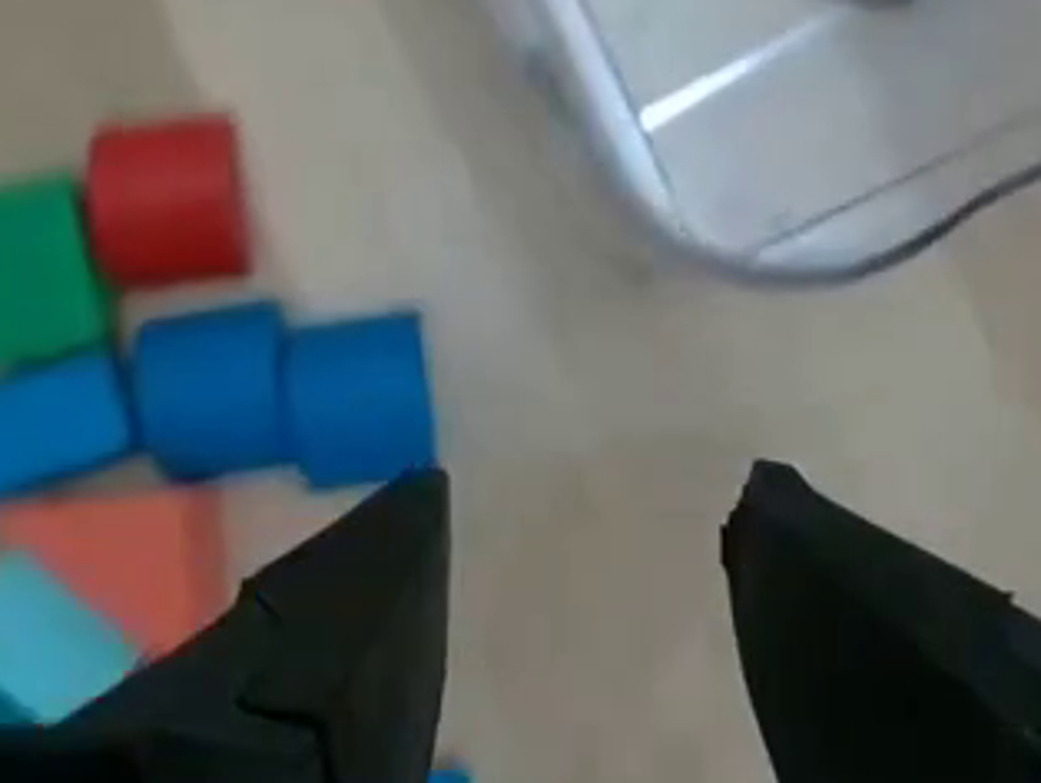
Q1. On which side should I place a label so it sits over the small blue block near <210, 350>, left or right?
A1. left

Q2. Packing a shelf left to right in the order shown in the photo, does the small blue block near <210, 350> go in after or before the cyan block near <24, 638>?
A2. after

